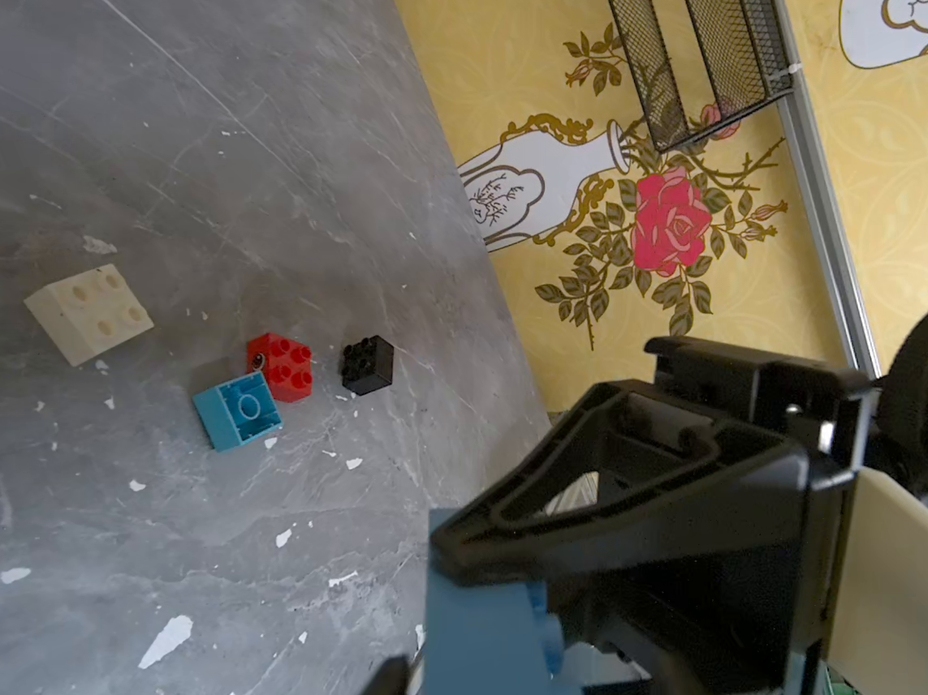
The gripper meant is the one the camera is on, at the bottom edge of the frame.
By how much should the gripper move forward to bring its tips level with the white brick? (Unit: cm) about 16.4 cm
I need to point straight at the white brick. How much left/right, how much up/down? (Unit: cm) left 19.1 cm and up 0.5 cm
